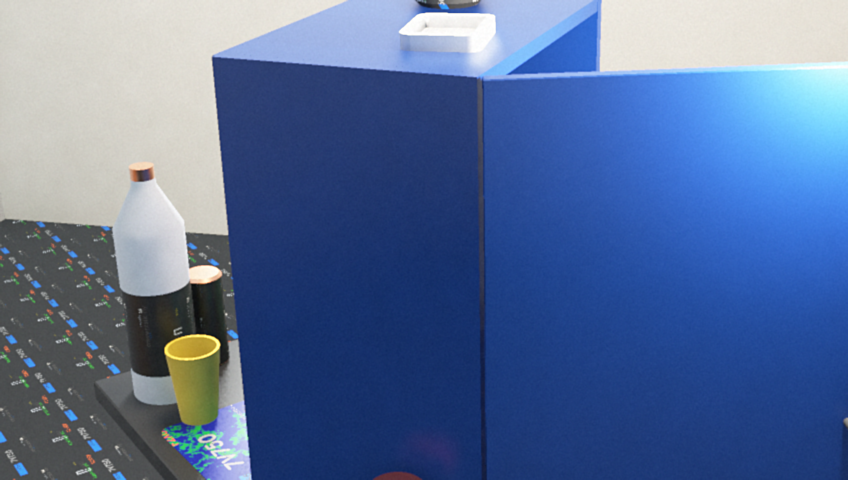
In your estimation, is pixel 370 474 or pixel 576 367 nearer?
pixel 576 367

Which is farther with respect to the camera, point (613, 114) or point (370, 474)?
point (370, 474)

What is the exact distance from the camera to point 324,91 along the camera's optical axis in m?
1.021

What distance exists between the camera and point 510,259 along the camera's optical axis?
101.1cm

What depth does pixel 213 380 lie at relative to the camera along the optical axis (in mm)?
1486

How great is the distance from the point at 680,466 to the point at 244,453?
1.859 feet

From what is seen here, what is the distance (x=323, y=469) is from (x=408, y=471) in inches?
3.68

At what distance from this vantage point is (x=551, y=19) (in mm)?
1165

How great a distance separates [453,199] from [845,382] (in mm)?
392

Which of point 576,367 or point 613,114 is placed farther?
point 576,367

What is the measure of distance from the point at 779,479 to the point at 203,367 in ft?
2.301

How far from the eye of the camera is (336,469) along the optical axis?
3.823ft

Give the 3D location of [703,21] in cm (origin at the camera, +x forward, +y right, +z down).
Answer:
(363.4, 84.8, -66.3)

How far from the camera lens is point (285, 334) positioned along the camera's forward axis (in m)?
1.131

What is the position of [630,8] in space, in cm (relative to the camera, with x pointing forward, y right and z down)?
(367.5, 63.4, -71.1)

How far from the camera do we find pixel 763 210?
3.298ft

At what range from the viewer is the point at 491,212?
0.995m

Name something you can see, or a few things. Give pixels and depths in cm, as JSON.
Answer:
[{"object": "cup", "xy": [195, 377], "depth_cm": 146.7}, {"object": "bottle", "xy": [152, 283], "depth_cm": 148.9}]
